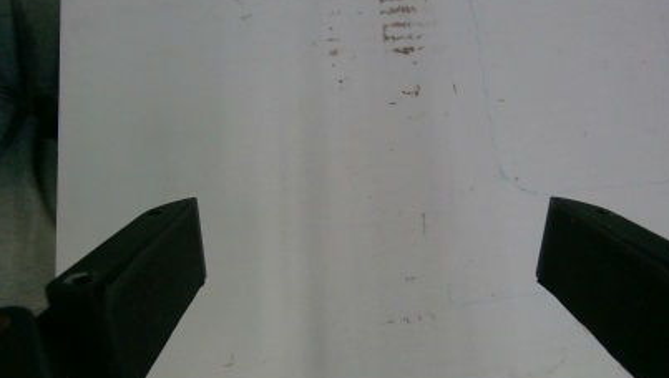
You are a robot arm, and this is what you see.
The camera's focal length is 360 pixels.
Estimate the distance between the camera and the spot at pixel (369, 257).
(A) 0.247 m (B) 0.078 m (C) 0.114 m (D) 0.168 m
(A)
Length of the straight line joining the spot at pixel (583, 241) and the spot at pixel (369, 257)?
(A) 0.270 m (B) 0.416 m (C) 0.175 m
(C)
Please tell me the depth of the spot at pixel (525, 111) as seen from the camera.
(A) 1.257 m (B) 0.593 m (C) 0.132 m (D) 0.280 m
(D)
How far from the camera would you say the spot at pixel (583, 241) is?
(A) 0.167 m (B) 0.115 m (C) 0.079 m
(C)
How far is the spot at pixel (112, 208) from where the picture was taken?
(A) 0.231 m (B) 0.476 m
(A)
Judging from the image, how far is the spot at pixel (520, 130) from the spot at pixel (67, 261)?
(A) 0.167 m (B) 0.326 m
(B)
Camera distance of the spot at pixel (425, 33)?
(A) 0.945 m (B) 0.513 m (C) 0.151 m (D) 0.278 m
(D)
